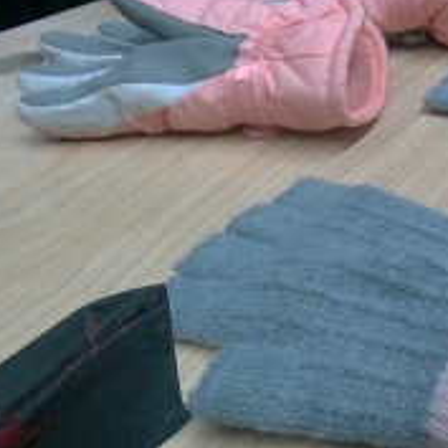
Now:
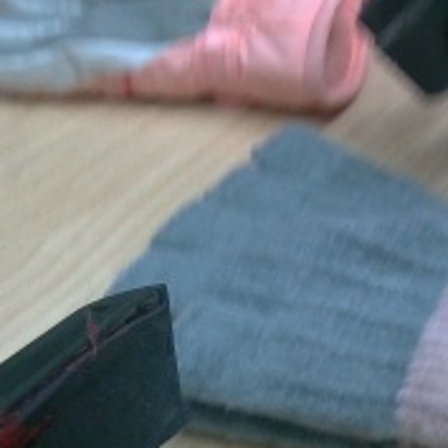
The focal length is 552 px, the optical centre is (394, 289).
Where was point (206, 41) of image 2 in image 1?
[235, 78]
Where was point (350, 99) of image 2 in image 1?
[374, 119]
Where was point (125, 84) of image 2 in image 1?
[162, 122]
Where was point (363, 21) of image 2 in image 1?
moved
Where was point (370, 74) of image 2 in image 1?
[391, 94]
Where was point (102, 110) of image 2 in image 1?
[141, 147]
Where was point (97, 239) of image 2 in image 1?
[137, 257]
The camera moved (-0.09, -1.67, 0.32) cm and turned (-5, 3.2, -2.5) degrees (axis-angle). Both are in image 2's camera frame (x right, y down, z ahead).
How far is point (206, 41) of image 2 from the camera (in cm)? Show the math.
Same point in image 1: (235, 78)
Lens distortion: small
With the camera's turn undone = (235, 78) rotated by (5, -3.2, 2.5) degrees = (205, 8)
Shift in y = 8 - 41 = -33 px
Pixels from centre = 8 - 289 = -281 px
Depth = (focal length * move down - pixels from centre * move ahead) / shift = (552 * (-1.67) - (-281) * 0.32) / (-33) = (-921.84 - (-89.92)) / (-33) = -831.92 / (-33) = 25.2 cm
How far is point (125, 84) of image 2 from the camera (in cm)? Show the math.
Same point in image 1: (162, 122)
Lens distortion: small
With the camera's turn undone = (162, 122) rotated by (5, -3.2, 2.5) degrees = (126, 51)
Shift in y = 51 - 84 = -33 px
Pixels from centre = 51 - 289 = -238 px
Depth = (focal length * move down - pixels from centre * move ahead) / shift = (552 * (-1.67) - (-238) * 0.32) / (-33) = (-921.84 - (-76.16)) / (-33) = -845.68 / (-33) = 25.6 cm
